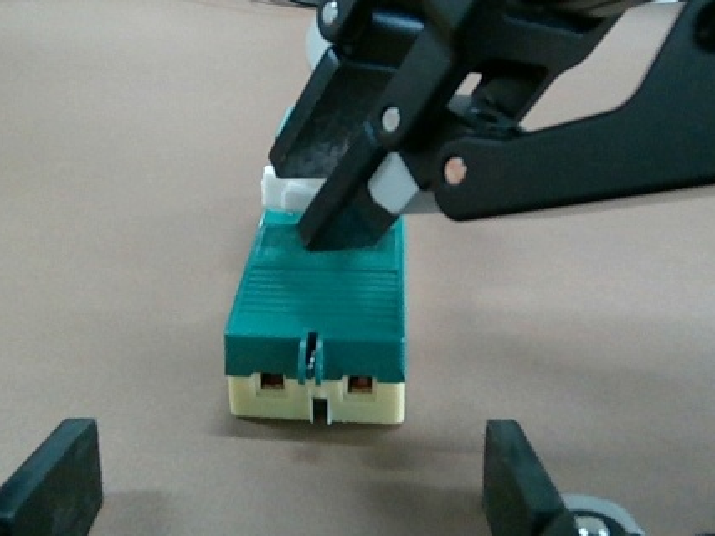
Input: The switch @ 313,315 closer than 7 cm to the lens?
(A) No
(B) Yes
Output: A
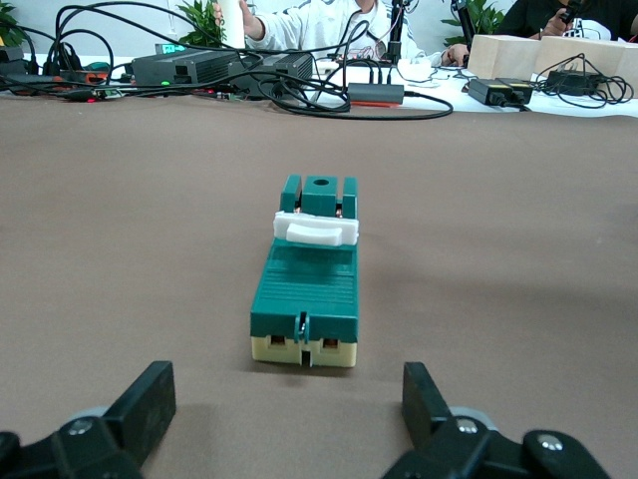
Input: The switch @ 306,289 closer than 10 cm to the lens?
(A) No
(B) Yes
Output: A
